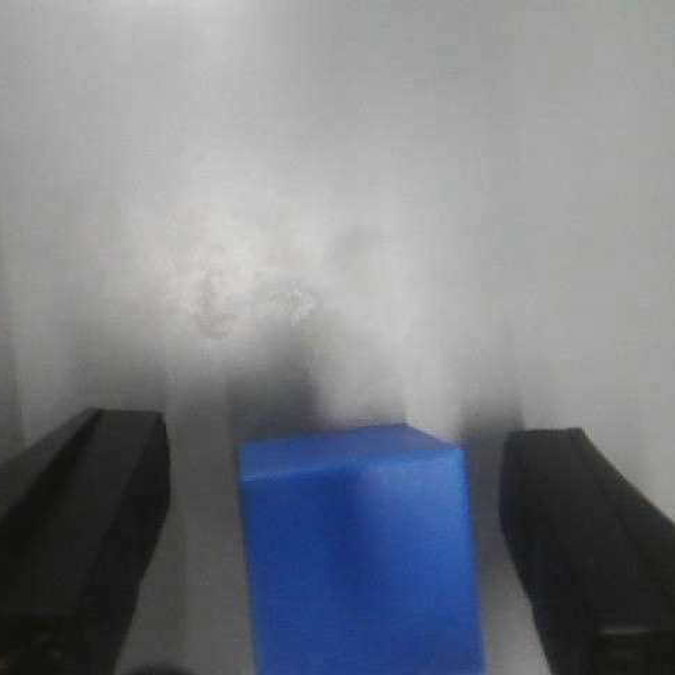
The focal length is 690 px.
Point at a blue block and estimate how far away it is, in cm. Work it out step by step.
Location: (363, 584)
Opposite edges: (247, 566), (471, 546)
Span in the image = √((471 - 247)² + (566 - 546)²) = 225 px
Actual span ≈ 3.6 cm
Distance from the camera = focal length × actual span / span in the image = 690 × 3.6 / 225 = 11.0 cm
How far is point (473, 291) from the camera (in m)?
0.153
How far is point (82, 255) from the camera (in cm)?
14.2
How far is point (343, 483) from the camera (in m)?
0.109
